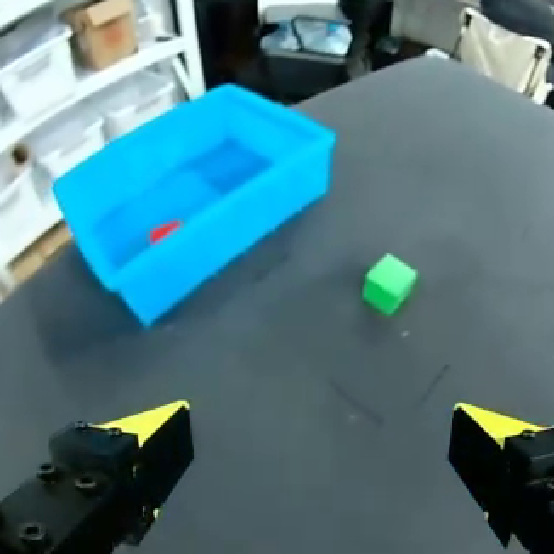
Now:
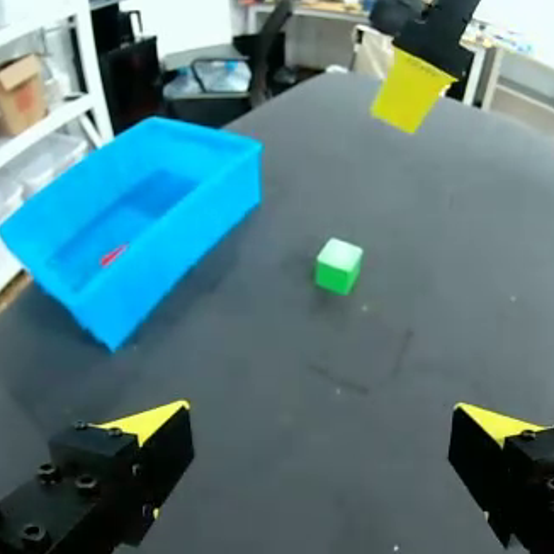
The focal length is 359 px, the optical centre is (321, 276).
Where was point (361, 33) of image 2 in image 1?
[469, 17]
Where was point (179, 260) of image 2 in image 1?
[228, 247]
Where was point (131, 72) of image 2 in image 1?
[228, 20]
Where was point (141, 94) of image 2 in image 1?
[237, 43]
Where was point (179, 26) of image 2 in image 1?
out of view
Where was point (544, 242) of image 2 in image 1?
out of view
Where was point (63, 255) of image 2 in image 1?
[113, 221]
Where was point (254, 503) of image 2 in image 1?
[243, 503]
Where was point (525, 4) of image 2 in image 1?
out of view
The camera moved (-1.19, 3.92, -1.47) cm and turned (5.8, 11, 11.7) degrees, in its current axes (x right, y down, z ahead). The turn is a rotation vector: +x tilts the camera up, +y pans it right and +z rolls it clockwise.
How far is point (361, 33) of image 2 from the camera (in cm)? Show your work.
Same point in image 1: (469, 17)
Lens distortion: too large to triangulate
Depth ≈ 149.0 cm
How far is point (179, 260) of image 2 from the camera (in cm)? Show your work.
Same point in image 1: (228, 247)
Lens distortion: too large to triangulate
Depth ≈ 28.7 cm
